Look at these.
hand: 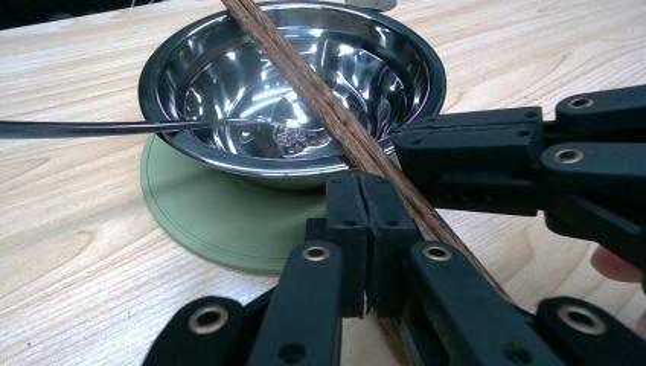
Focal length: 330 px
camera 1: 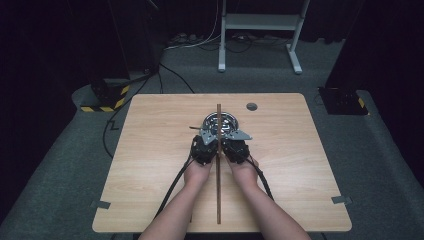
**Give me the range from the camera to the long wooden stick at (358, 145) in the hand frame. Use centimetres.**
10.5

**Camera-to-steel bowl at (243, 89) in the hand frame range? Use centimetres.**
18.8

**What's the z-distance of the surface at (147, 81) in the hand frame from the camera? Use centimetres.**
14.3

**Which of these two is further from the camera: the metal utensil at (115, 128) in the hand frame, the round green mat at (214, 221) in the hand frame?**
round green mat

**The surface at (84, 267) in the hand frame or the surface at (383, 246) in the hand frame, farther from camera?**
surface at (84, 267) in the hand frame

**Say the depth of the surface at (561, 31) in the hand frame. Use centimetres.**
28.6

